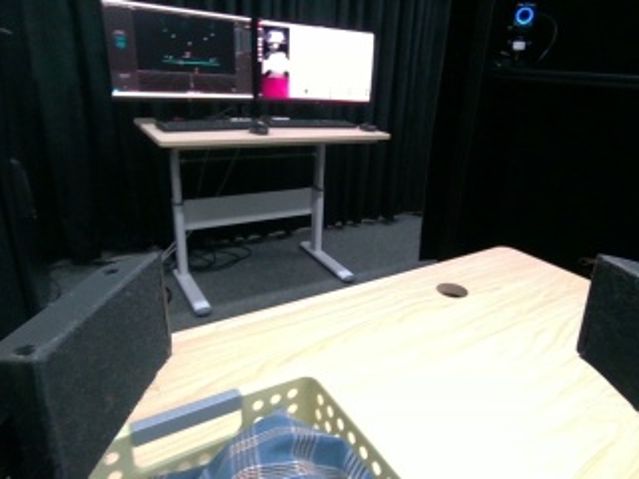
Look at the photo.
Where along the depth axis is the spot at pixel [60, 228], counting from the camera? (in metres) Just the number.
2.14
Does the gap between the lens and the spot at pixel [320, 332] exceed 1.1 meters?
no
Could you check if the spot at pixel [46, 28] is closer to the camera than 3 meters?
yes
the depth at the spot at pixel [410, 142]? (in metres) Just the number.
2.94
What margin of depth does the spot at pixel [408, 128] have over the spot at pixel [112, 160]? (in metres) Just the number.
0.74
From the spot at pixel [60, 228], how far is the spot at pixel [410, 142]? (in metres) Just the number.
2.13
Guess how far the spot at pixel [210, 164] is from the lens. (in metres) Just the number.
2.25
